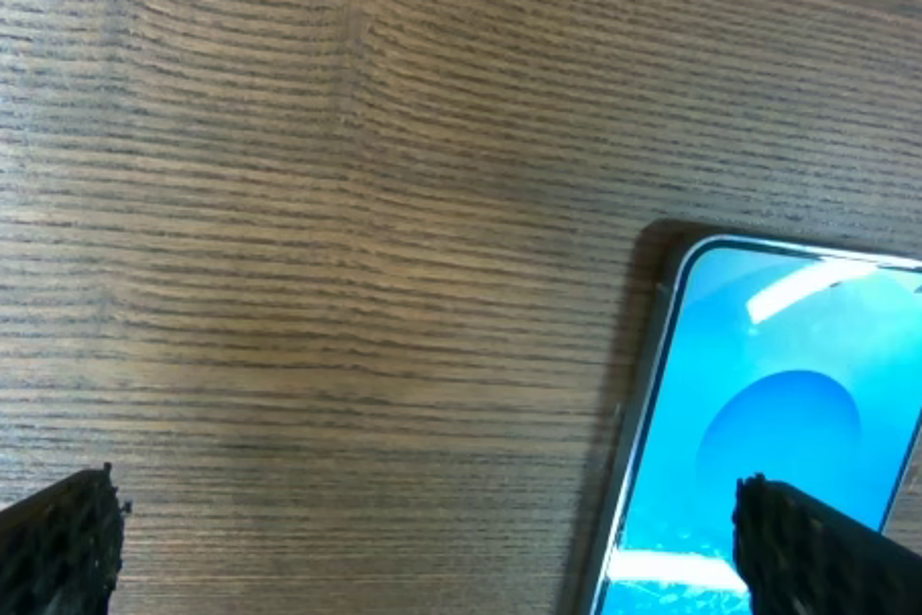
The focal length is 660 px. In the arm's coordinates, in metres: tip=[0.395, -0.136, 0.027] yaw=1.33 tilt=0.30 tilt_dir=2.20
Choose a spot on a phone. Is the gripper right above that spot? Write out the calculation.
Phone: pixel (802, 328)
Where the gripper would land: (399, 402)
Error right in the picture: about 0.083 m
Error up in the picture: about 0.014 m
Picture right, in the arm's axes = (cos(yaw), sin(yaw)) = (cos(1.33), sin(1.33)) = (0.238, 0.971)
Picture up, in the arm's axes = (-sin(yaw), cos(yaw)) = (-0.971, 0.238)
Move = error right * picture right + error up * picture up = 0.083 * (0.238, 0.971) + 0.014 * (-0.971, 0.238) = (0.006, 0.084) m
New position = tip + move = (0.395, -0.136) + (0.006, 0.084) = (0.401, -0.052) m
Distance to move = sqrt(0.006^2 + 0.084^2) = 0.084 m
Lined up (within 0.02 m)? 0.084 >= 0.02, so no
